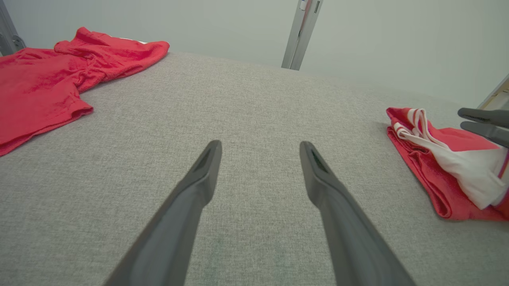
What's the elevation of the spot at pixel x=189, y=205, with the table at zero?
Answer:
0.101 m
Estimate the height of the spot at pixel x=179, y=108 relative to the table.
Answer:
0.000 m
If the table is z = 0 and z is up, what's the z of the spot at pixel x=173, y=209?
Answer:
0.103 m
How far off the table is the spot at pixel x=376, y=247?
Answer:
0.117 m
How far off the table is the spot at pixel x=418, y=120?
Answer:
0.038 m
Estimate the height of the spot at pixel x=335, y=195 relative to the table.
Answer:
0.111 m
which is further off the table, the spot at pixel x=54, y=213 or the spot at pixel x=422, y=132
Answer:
the spot at pixel x=422, y=132
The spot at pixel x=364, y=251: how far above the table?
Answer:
0.116 m
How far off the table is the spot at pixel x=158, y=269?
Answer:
0.104 m
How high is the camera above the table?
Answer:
0.172 m
